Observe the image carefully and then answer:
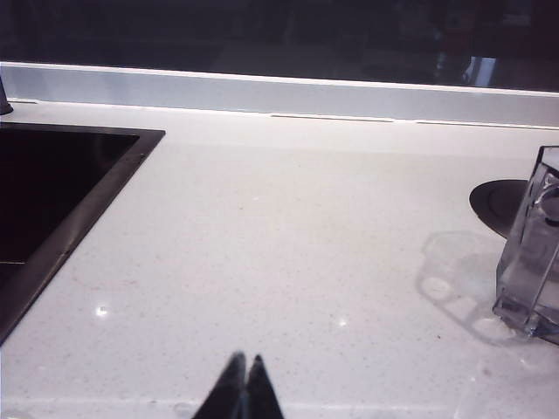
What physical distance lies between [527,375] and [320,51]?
20.59 inches

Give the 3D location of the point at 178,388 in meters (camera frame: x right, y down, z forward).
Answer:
(-0.055, 0.091, 0.202)

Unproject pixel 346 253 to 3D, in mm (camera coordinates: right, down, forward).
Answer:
(47, 34, 312)

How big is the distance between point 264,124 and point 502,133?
1.208ft

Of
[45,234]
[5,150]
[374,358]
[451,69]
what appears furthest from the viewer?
[451,69]

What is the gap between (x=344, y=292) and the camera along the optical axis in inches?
10.71

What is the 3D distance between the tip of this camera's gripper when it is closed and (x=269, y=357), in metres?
0.14

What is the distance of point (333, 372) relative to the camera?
8.47 inches

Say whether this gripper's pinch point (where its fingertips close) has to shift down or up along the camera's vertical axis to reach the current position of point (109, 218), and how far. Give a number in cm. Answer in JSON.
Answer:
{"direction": "up", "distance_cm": 3.1}

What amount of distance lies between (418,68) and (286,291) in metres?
0.50

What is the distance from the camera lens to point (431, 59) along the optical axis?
62.0cm

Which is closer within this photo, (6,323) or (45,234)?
(6,323)

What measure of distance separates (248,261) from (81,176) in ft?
0.75

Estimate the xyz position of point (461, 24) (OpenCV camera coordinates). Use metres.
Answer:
(0.261, -0.278, 0.596)

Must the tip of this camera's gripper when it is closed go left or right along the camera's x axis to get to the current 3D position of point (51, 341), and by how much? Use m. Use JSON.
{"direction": "left", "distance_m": 0.124}

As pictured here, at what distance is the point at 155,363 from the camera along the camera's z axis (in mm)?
215

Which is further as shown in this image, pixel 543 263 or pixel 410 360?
pixel 410 360

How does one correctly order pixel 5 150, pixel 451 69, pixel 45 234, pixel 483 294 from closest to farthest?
pixel 483 294 < pixel 45 234 < pixel 5 150 < pixel 451 69

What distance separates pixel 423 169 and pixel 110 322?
0.37 m

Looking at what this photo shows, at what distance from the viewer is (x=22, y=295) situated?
25.4 cm

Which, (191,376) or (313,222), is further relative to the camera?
(313,222)

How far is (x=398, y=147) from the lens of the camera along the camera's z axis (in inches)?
21.15

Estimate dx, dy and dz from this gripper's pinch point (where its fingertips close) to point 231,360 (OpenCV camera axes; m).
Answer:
(-0.021, 0.045, 0.124)

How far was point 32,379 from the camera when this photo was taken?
0.666 feet

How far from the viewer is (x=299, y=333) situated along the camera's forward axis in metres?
0.24

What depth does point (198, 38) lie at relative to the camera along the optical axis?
60.2 centimetres

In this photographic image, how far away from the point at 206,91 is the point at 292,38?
0.504 feet
